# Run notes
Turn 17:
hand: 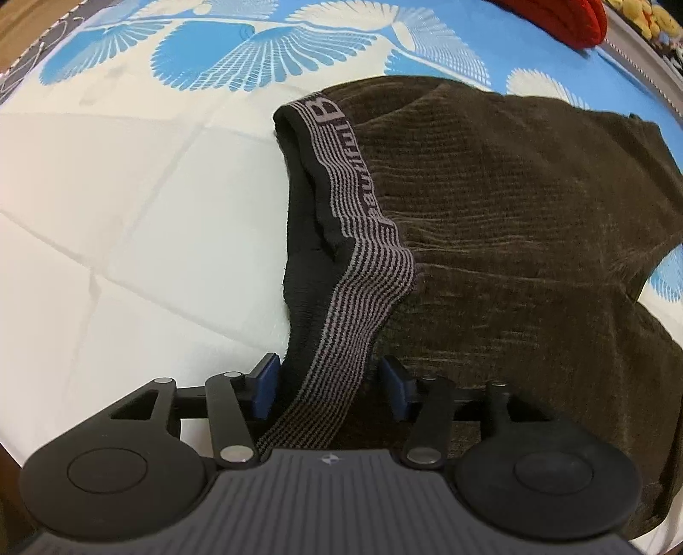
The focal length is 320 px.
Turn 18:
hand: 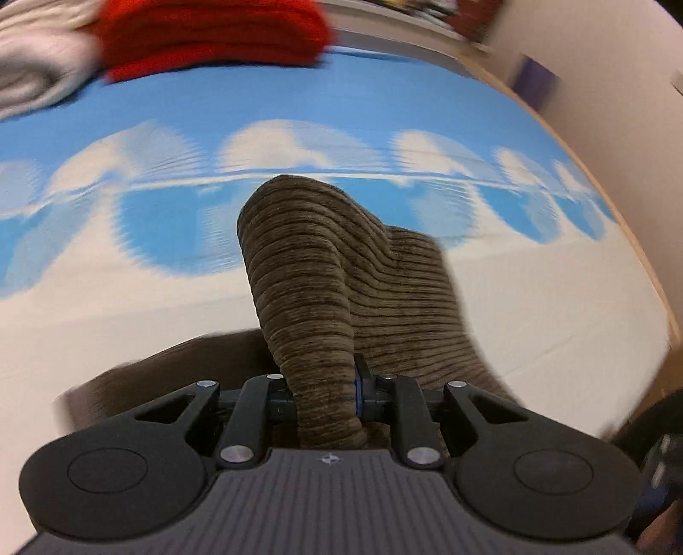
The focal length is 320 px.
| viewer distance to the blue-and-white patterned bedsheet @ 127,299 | 275 mm |
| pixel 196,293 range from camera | 302 mm |
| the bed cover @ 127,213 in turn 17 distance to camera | 203 mm |
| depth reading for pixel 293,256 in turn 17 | 181 mm |
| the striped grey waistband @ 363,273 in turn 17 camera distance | 153 mm |
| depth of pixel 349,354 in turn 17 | 146 mm |
